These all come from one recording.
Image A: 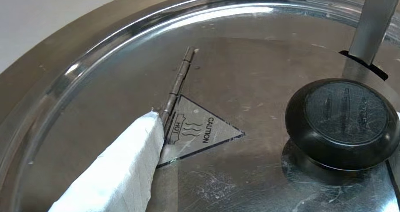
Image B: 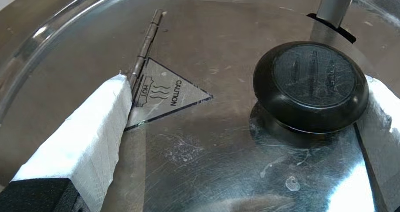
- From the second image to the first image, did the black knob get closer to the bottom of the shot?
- yes
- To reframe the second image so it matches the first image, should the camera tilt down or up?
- up
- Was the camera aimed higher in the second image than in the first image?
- no
